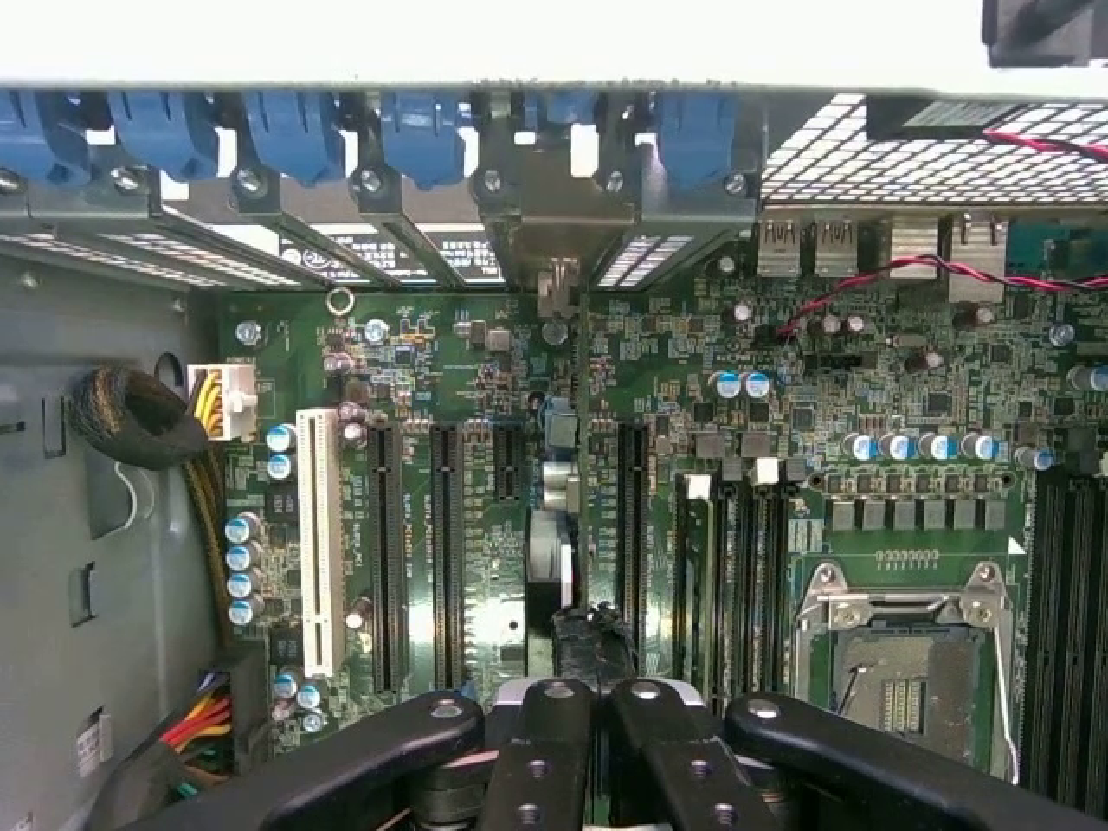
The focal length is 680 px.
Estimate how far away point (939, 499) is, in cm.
22.9
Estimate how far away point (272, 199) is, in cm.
11.4
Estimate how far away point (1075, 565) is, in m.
0.232
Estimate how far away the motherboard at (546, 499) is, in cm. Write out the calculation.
Actual size ≈ 27.3 cm
Endpoints: (230, 488), (1036, 516)
Size in pixels = √((1036 - 230)² + (516 - 488)²) = 806 px
Distance = focal length · actual size / size in pixels = 680 · 27.3 / 806 = 23.0 cm
